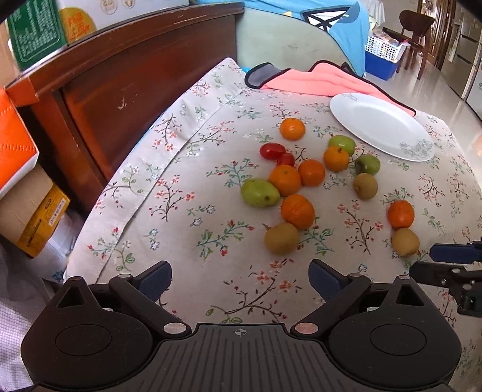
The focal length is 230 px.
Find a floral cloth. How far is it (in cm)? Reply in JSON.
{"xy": [173, 204], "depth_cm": 23.2}
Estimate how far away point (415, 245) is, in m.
0.17
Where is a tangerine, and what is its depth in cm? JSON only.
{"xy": [292, 128], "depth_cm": 27.1}
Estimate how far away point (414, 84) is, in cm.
142.2
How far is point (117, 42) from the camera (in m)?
0.16
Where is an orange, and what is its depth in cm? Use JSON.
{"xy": [297, 210], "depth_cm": 19.0}
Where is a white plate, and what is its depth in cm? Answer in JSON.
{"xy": [372, 118], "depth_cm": 32.5}
